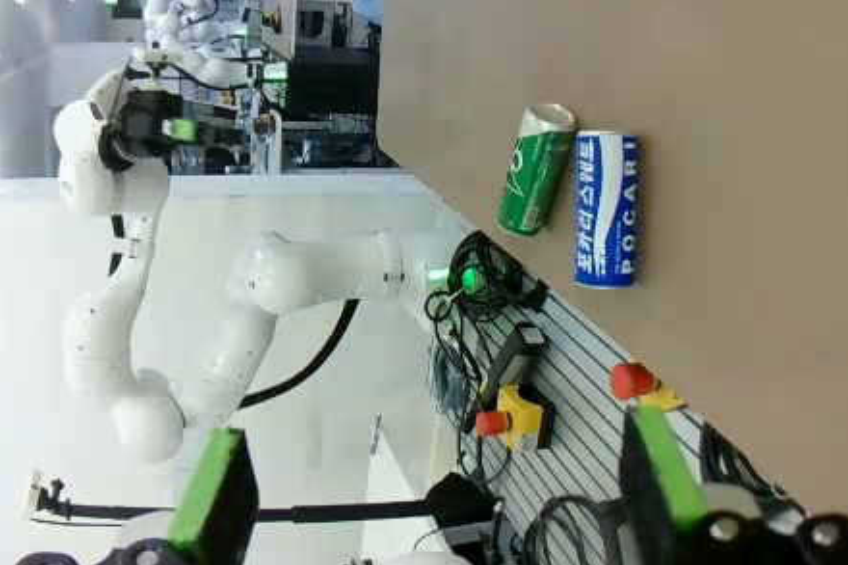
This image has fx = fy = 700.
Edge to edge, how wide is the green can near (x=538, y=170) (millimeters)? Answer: 55 mm
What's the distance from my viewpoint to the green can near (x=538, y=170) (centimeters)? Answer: 68 cm
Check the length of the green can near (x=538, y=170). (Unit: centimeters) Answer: 14 cm
